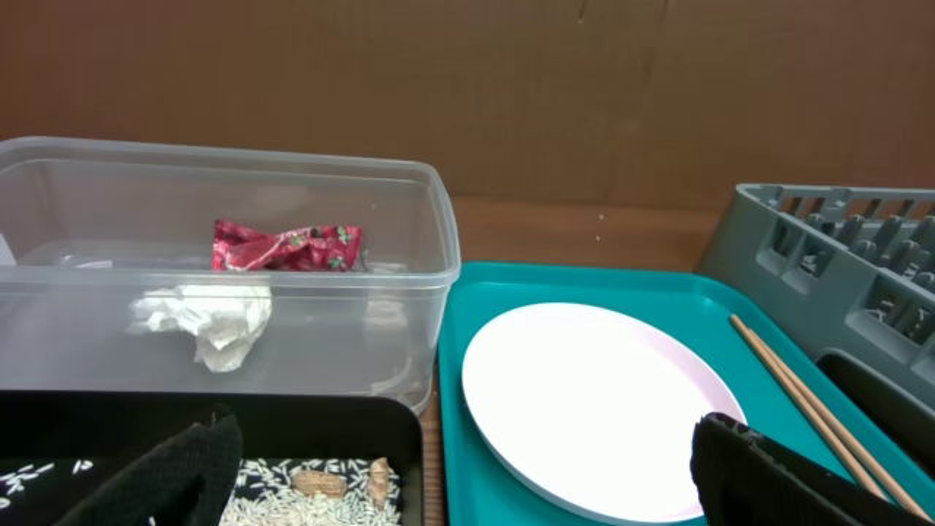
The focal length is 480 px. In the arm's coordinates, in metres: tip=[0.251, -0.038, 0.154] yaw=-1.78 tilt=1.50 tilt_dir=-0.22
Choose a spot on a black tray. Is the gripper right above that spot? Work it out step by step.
Black tray: at (63, 425)
Spot straight below the gripper: below the picture
Error right in the picture ≈ -0.188 m
Error up in the picture ≈ 0.099 m
Picture right, in the arm's axes = (cos(yaw), sin(yaw)) = (cos(-1.78), sin(-1.78)) = (-0.208, -0.978)
Picture up, in the arm's axes = (-sin(yaw), cos(yaw)) = (0.978, -0.208)
Move = error right * picture right + error up * picture up = -0.188 * (-0.208, -0.978) + 0.099 * (0.978, -0.208) = (0.136, 0.163) m
Target = tip + move = (0.251, -0.038) + (0.136, 0.163) = (0.387, 0.125) m
Length of the move = sqrt(0.136^2 + 0.163^2) = 0.212 m
Lined up (within 0.02 m)? 0.212 >= 0.02, so no
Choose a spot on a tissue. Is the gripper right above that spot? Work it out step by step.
Tissue: at (219, 313)
Spot straight below the gripper: below the picture
Error right in the picture ≈ -0.119 m
Error up in the picture ≈ 0.135 m
Picture right, in the arm's axes = (cos(yaw), sin(yaw)) = (cos(-1.78), sin(-1.78)) = (-0.208, -0.978)
Picture up, in the arm's axes = (-sin(yaw), cos(yaw)) = (0.978, -0.208)
Move = error right * picture right + error up * picture up = -0.119 * (-0.208, -0.978) + 0.135 * (0.978, -0.208) = (0.157, 0.088) m
Target = tip + move = (0.251, -0.038) + (0.157, 0.088) = (0.408, 0.050) m
Length of the move = sqrt(0.157^2 + 0.088^2) = 0.180 m
Lined up (within 0.02 m)? 0.180 >= 0.02, so no
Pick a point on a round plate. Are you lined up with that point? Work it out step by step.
Round plate: at (592, 393)
Spot straight below the gripper: below the picture
Error right in the picture ≈ 0.110 m
Error up in the picture ≈ 0.177 m
Picture right, in the arm's axes = (cos(yaw), sin(yaw)) = (cos(-1.78), sin(-1.78)) = (-0.208, -0.978)
Picture up, in the arm's axes = (-sin(yaw), cos(yaw)) = (0.978, -0.208)
Move = error right * picture right + error up * picture up = 0.110 * (-0.208, -0.978) + 0.177 * (0.978, -0.208) = (0.150, -0.144) m
Target = tip + move = (0.251, -0.038) + (0.150, -0.144) = (0.401, -0.182) m
Length of the move = sqrt(0.150^2 + (-0.144)^2) = 0.208 m
Lined up (within 0.02 m)? 0.208 >= 0.02, so no
